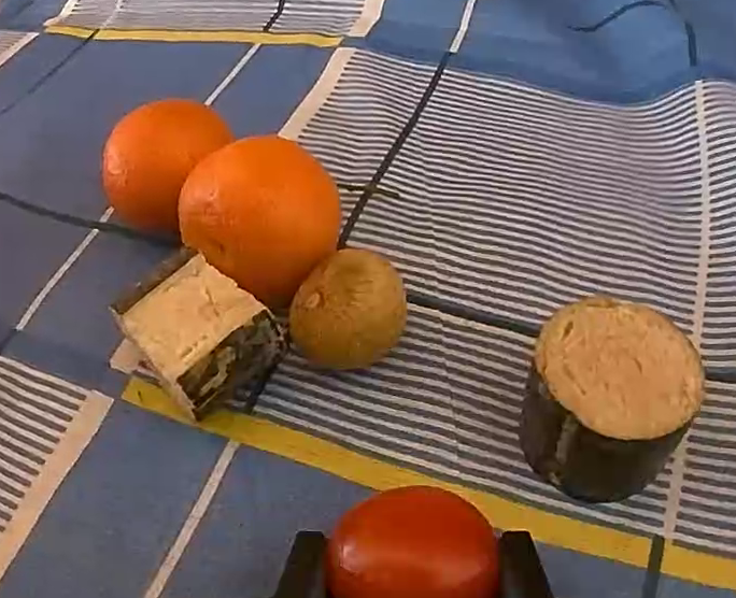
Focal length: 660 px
Q: Which sits closer to the camera, the point at (x=574, y=41) or the point at (x=167, y=120), in this frame?
A: the point at (x=167, y=120)
Q: The point at (x=469, y=247) is how far from the camera in mm?
A: about 174 millimetres
Q: Compute the depth of the point at (x=250, y=478) in camera coordinates. (Unit: mm)
A: about 136 millimetres
Q: Say which is more distant from the camera: the point at (x=358, y=546) or the point at (x=170, y=285).
A: the point at (x=170, y=285)
Q: What is the depth value of the point at (x=41, y=244) in mm?
A: about 191 millimetres
